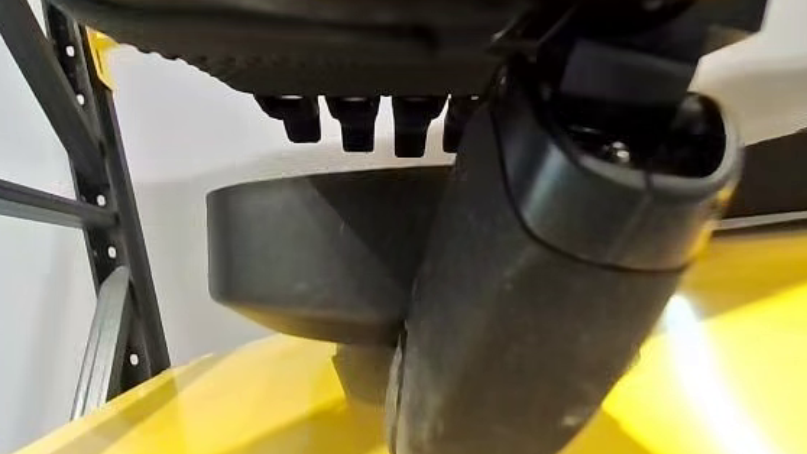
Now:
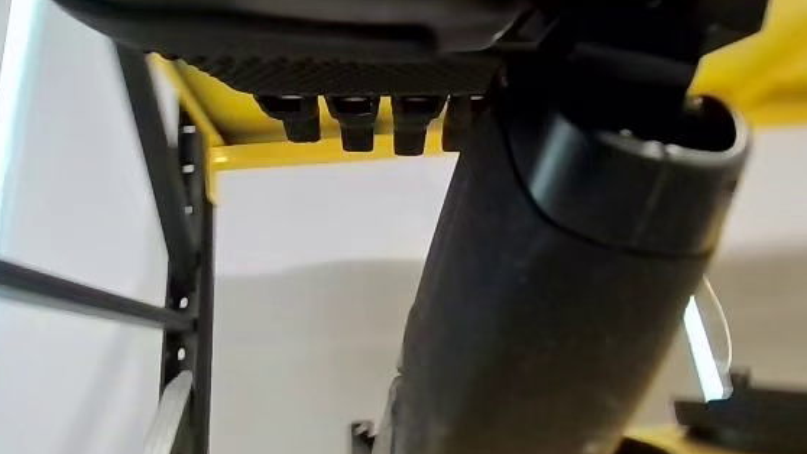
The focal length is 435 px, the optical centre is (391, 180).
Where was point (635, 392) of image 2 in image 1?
on the gripper
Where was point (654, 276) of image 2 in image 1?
on the gripper
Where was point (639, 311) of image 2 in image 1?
on the gripper
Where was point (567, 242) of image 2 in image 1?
on the gripper
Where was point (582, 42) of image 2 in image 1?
on the gripper
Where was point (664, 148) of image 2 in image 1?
on the gripper
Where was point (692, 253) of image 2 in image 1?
on the gripper
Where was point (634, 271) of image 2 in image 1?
on the gripper
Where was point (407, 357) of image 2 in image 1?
on the gripper
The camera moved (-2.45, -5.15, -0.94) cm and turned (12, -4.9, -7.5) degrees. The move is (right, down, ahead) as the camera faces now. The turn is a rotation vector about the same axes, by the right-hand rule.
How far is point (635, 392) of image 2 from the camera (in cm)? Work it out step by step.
Match in image 1: it moves with the camera, so can't triangulate
Estimated depth ≈ 7.5 cm
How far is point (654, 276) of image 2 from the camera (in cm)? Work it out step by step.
Match in image 1: it moves with the camera, so can't triangulate
Estimated depth ≈ 6.5 cm
